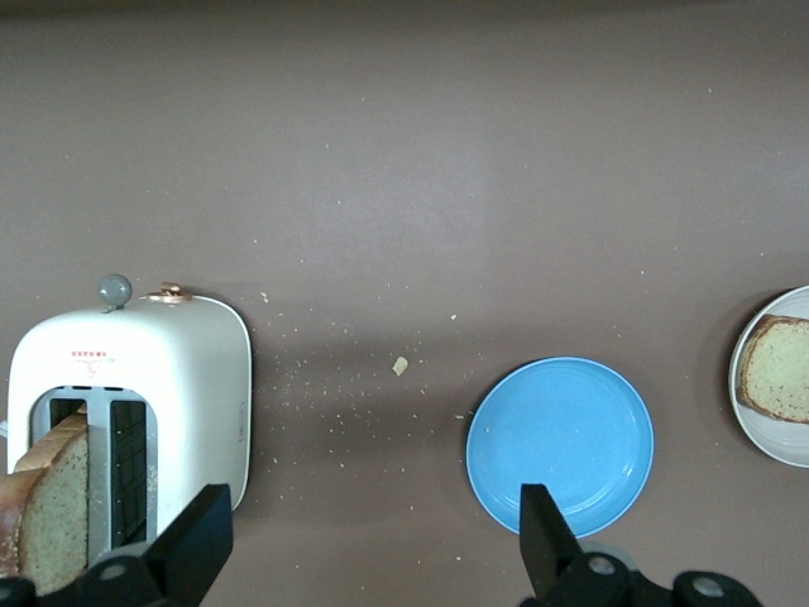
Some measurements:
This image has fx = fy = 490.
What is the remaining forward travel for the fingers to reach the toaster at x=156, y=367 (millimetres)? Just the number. 180
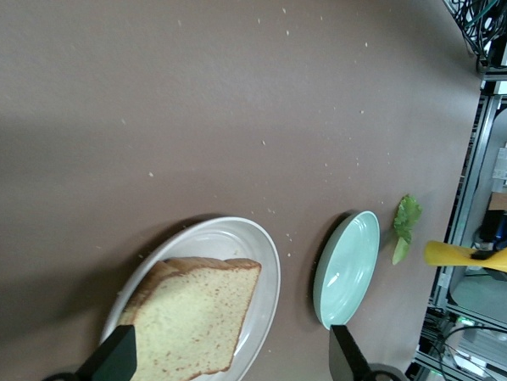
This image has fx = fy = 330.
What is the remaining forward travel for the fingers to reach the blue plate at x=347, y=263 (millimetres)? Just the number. 391
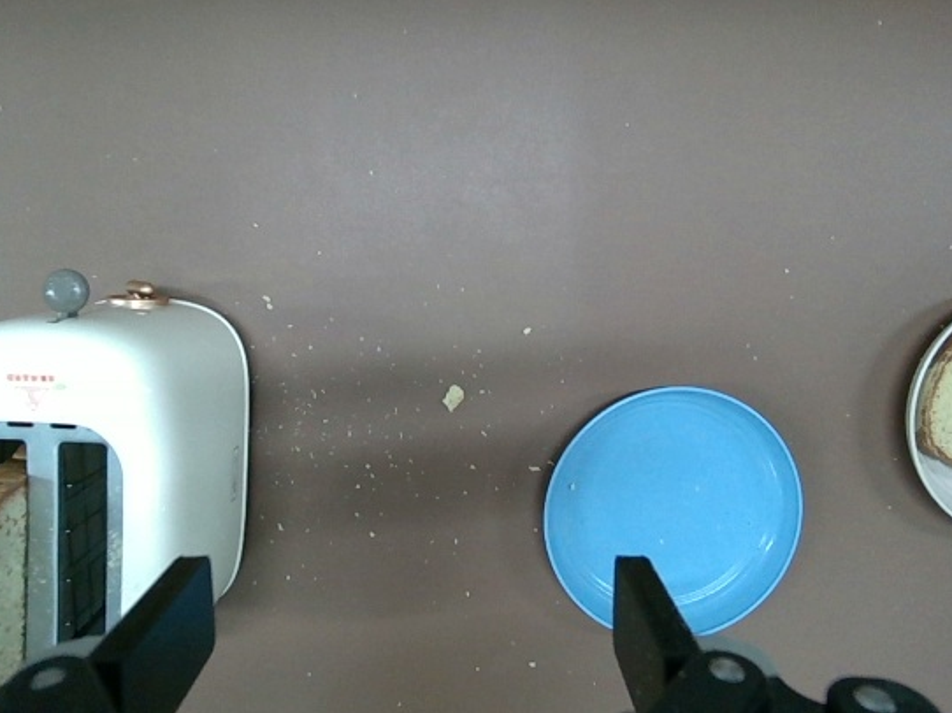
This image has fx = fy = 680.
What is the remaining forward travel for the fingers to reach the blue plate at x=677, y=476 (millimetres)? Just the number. 355
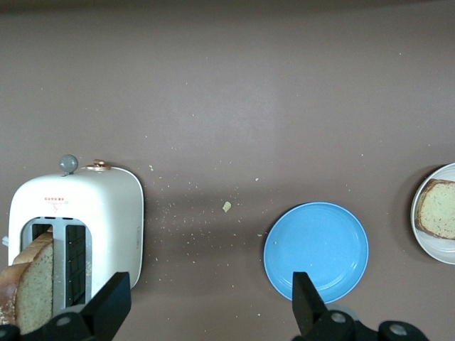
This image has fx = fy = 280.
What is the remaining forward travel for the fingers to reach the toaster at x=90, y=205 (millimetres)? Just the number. 183
